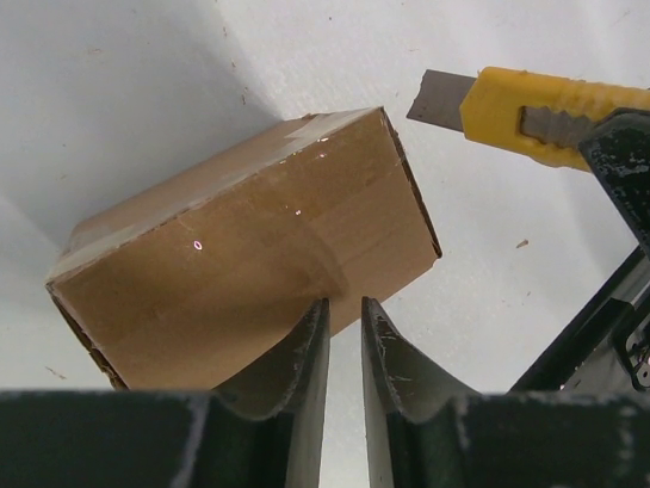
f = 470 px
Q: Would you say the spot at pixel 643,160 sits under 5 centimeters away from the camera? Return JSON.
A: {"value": false}
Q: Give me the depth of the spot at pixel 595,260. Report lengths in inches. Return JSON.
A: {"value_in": 14}
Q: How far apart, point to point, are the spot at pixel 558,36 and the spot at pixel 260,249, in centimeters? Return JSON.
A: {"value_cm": 28}
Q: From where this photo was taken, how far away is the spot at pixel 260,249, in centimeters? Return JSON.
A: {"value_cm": 14}
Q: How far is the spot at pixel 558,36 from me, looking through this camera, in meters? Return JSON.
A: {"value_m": 0.30}
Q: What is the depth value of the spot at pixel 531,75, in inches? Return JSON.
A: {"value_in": 5}
